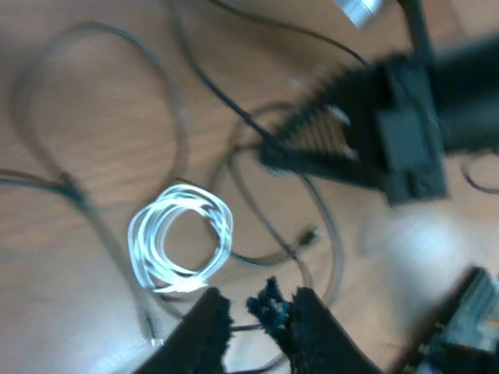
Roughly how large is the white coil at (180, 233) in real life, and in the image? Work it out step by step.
True span ~ 11.5 cm
Endpoints: (180, 184), (180, 291)
Apparent span = 291 - 184 = 107 px
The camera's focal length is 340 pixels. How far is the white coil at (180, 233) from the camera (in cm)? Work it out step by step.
Distance from the camera = focal length * true span / apparent span = 340 * 11.5 / 107 = 36.5 cm
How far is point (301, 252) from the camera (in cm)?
43.8
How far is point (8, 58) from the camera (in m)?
0.318
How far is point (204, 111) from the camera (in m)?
0.408
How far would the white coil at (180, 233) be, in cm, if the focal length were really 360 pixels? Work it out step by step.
Distance from the camera = focal length * true span / apparent span = 360 * 11.5 / 107 = 38.7 cm
